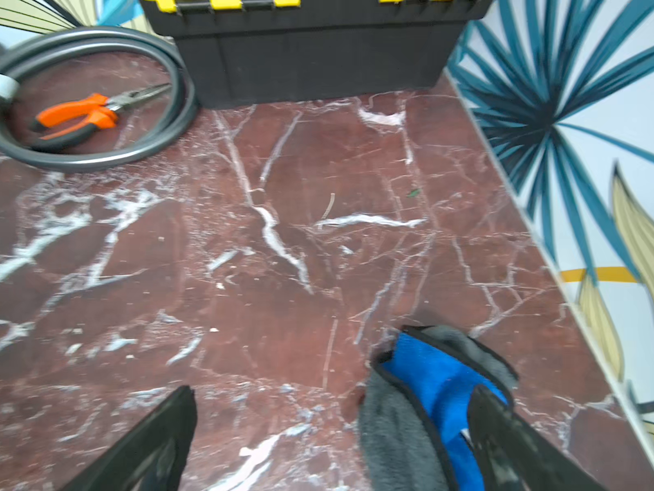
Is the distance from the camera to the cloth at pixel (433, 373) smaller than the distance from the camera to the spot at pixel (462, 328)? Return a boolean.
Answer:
true
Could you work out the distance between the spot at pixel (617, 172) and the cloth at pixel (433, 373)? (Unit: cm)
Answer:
I'd say 27.9 centimetres.
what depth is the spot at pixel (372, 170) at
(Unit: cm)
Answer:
Estimated at 34.9 centimetres.
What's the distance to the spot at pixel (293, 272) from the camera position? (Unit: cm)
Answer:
29.5 centimetres, roughly.
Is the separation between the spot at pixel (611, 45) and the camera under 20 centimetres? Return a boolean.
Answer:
false
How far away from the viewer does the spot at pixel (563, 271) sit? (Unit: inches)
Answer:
I'd say 14.3 inches.
